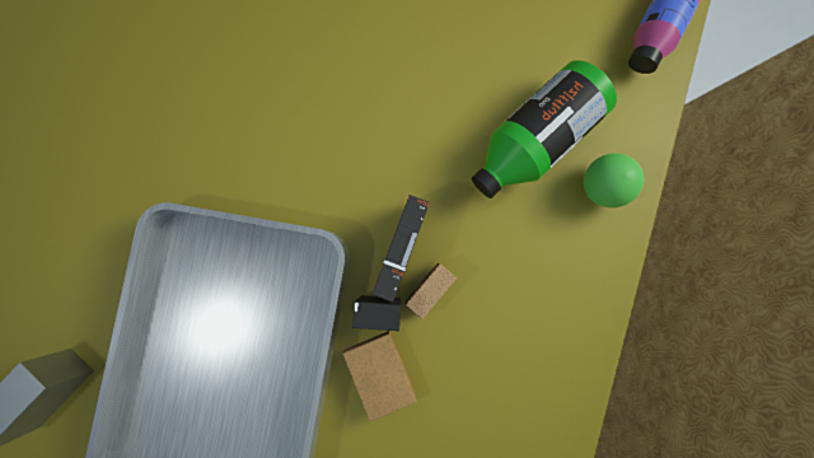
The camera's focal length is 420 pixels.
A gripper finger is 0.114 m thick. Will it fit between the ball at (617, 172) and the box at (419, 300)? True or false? True
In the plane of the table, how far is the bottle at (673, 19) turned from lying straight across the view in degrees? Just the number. 61
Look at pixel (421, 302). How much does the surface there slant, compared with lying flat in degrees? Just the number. 0
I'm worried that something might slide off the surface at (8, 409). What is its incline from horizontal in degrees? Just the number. 0
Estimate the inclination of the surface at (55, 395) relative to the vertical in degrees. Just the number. 0
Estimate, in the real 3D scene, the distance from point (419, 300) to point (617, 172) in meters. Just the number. 0.233
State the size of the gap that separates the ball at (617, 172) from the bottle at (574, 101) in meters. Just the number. 0.026
